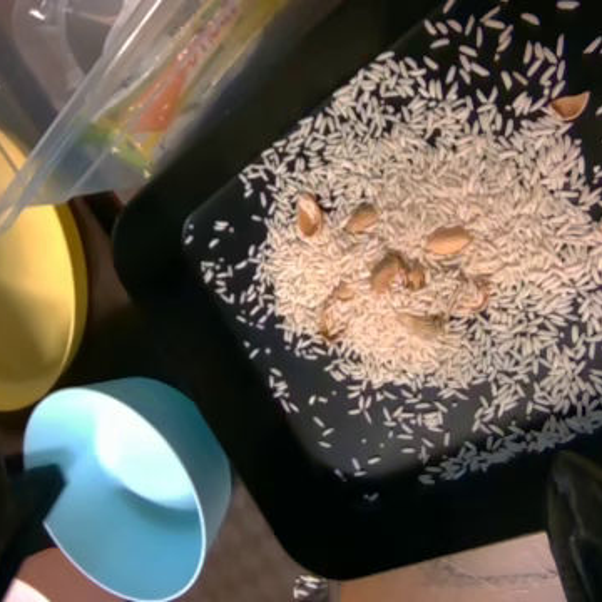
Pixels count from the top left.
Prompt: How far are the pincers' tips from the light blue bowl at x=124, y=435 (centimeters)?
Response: 24.4 cm.

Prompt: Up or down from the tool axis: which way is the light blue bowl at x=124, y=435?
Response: Down.

